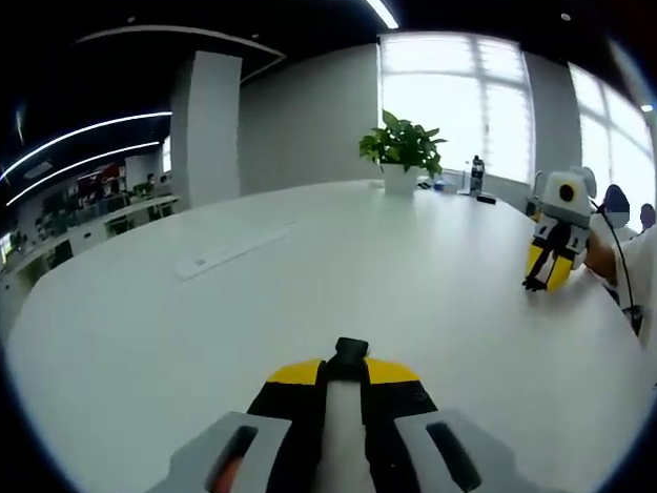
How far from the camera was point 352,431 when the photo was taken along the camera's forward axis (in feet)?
0.256

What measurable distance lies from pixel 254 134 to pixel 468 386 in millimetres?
3798

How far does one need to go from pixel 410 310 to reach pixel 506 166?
97.16 inches

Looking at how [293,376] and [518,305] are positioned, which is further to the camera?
[518,305]

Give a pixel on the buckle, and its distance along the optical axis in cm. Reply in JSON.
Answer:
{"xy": [349, 356], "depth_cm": 11.5}

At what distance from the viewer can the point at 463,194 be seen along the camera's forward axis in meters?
1.077

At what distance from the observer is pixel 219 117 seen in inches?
84.62

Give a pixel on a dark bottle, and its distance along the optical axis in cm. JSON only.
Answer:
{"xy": [474, 177], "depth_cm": 103.8}

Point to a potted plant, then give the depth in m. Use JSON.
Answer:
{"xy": [403, 152], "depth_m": 0.808}

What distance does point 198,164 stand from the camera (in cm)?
211.4

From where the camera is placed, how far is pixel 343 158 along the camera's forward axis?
2535mm

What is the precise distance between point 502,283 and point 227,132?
117.05 inches

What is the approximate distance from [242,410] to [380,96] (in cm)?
275.3

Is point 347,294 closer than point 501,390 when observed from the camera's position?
No

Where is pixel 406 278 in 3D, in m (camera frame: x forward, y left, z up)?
(0.220, -0.081, -0.032)

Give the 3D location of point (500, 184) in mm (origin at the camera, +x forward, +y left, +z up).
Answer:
(1731, -1771, 671)

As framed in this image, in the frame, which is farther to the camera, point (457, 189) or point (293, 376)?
point (457, 189)

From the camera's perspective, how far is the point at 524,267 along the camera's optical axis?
0.748 feet

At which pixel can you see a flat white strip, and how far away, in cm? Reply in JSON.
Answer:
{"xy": [233, 250], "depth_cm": 29.7}

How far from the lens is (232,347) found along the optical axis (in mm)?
131

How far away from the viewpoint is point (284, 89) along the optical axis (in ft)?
8.614
